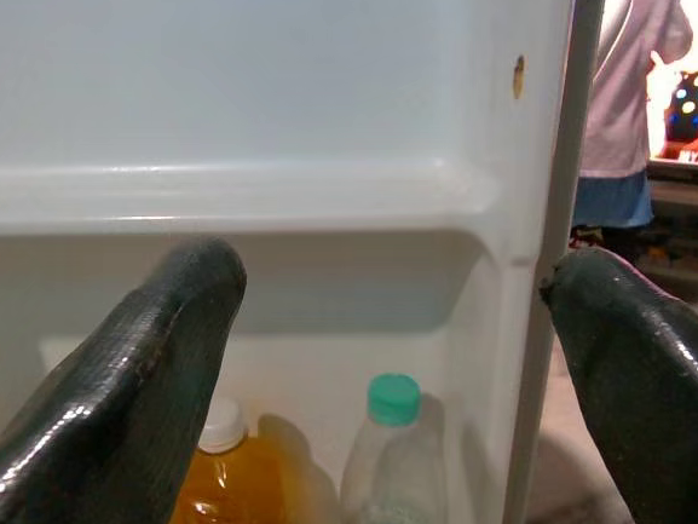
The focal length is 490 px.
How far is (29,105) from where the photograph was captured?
22.5 centimetres

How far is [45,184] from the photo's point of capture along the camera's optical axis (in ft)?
0.76

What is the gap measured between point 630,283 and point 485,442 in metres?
0.18

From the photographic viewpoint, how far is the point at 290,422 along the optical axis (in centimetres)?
29.7

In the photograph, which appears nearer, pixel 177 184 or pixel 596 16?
pixel 596 16

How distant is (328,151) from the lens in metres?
0.23

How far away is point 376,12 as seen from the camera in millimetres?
200

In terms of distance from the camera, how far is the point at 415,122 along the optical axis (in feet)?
0.73

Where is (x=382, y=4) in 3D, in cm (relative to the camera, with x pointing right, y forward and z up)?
(1.4, 19.9, 10.7)

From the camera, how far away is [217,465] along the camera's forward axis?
0.28 meters

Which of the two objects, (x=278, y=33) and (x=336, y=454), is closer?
(x=278, y=33)

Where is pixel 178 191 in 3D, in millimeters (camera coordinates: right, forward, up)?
(-78, 222, 32)

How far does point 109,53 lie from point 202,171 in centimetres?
6.4

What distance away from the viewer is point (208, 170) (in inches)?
9.07

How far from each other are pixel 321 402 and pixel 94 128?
189 mm

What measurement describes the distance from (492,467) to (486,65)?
18.4 centimetres
